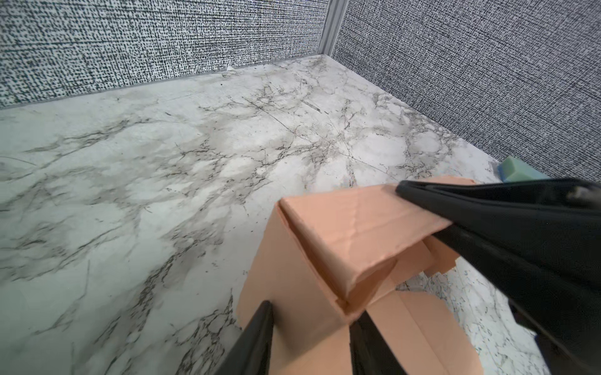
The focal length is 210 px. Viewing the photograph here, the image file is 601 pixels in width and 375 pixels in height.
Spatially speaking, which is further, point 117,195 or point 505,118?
point 505,118

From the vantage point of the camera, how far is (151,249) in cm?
16.5

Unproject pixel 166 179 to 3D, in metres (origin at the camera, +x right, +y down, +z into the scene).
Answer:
(-0.141, -0.012, 0.206)

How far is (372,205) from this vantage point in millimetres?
89

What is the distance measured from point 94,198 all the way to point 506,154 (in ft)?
2.640

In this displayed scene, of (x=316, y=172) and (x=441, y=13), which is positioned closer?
(x=316, y=172)

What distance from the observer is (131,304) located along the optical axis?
0.461 ft

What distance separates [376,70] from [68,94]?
656 mm

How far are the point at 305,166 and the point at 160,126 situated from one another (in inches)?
7.02

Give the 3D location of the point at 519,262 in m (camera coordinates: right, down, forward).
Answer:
(0.072, 0.023, 0.072)

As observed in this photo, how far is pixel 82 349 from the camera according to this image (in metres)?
0.122

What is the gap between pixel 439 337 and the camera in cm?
18.9

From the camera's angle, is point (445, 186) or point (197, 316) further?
point (197, 316)

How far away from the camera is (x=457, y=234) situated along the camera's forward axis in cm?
8.6

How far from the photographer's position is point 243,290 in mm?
121

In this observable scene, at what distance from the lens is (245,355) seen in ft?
0.207

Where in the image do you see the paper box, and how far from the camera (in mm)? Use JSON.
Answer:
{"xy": [309, 275], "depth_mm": 67}

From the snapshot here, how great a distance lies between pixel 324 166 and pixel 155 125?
0.695 feet
